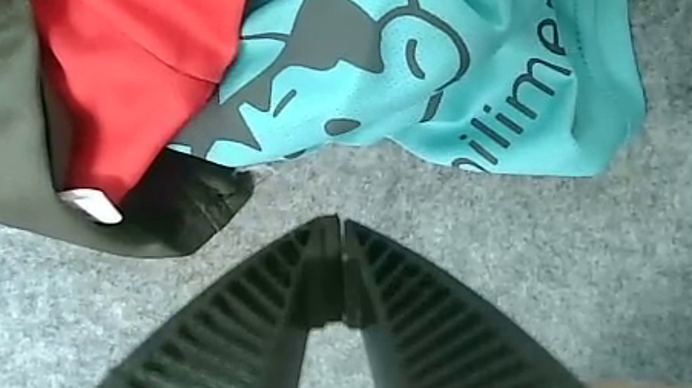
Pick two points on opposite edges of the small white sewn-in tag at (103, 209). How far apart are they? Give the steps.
Actual span ~ 1.6 cm
Edges: (71, 190), (121, 220)
Apparent span = sqrt((121 - 71)**2 + (220 - 190)**2) = 58 px
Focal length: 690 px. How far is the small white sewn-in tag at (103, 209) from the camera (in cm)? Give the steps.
Distance from the camera = focal length * actual span / apparent span = 690 * 1.6 / 58 = 19.0 cm
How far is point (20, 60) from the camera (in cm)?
18.0
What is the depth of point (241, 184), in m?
0.244
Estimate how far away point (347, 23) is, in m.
0.181
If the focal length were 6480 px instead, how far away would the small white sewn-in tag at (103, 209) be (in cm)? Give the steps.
Distance from the camera = focal length * actual span / apparent span = 6480 * 1.6 / 58 = 178.8 cm
